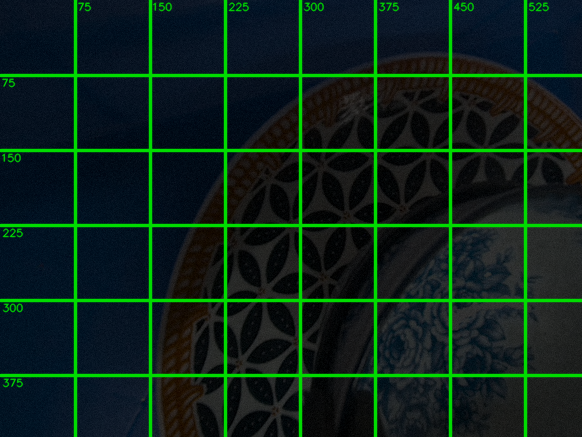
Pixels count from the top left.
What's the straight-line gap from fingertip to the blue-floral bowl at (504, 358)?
8.1 cm
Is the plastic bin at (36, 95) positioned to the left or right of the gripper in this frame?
left
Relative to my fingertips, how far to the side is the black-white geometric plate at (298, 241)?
left by 1.4 cm
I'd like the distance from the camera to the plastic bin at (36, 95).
10.1 cm
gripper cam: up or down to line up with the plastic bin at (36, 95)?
up
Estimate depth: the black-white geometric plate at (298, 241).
15.4 cm
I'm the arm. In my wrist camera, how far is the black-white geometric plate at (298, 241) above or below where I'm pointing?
up by 0.4 cm
